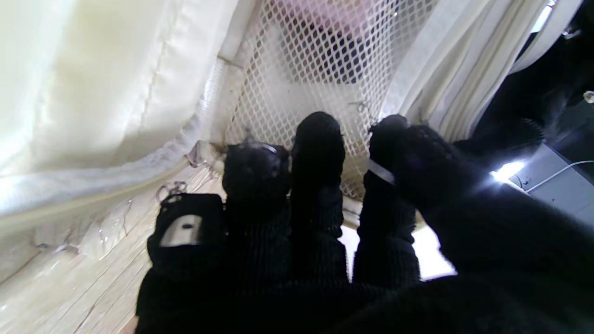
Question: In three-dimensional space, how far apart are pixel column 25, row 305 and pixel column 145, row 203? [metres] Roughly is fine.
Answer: 0.08 metres

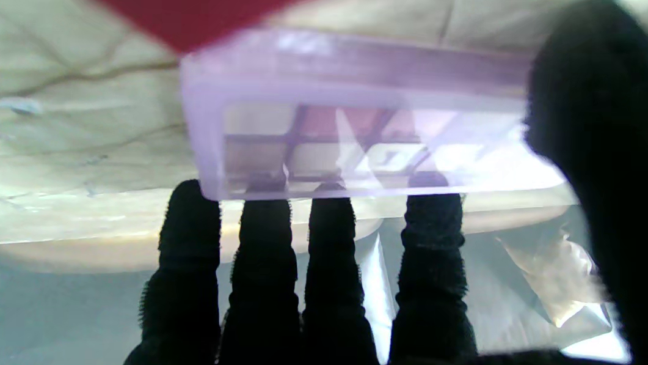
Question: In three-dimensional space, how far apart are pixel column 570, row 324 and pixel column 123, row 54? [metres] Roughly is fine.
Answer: 0.65 metres

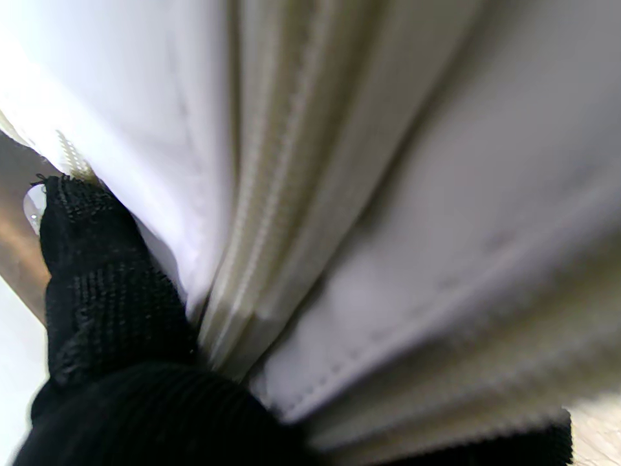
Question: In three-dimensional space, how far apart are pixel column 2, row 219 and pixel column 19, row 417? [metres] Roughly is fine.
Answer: 0.21 metres

